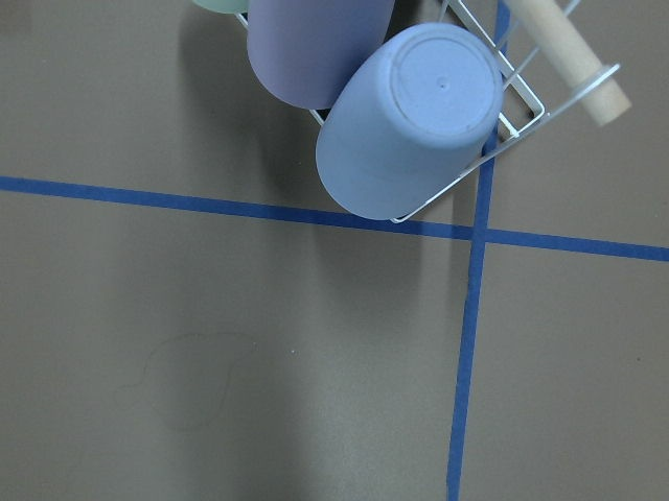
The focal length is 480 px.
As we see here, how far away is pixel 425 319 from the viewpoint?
35.3cm

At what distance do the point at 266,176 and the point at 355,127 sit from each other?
14.6 cm

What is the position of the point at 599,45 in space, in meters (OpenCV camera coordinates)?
(0.194, -0.150, 0.353)

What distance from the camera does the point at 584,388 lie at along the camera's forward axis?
1.166 feet

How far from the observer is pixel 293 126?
1.144ft

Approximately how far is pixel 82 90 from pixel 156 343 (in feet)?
0.622

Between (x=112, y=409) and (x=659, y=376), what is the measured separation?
0.403 metres

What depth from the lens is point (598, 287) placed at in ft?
1.164

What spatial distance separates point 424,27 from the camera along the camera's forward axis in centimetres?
19.5

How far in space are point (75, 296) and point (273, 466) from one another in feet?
0.619

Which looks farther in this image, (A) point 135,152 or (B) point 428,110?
(A) point 135,152

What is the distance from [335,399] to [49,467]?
212mm

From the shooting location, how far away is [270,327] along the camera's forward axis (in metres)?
0.351

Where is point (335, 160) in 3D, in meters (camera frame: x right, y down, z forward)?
(0.000, -0.044, 0.240)

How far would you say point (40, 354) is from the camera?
347 millimetres

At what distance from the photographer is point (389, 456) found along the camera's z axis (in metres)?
0.353

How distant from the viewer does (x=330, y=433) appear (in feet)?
1.155

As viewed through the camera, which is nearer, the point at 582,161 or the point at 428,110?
the point at 428,110

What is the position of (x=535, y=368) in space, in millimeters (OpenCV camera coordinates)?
(148, 89, 354)

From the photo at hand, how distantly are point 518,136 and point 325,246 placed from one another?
0.162 metres
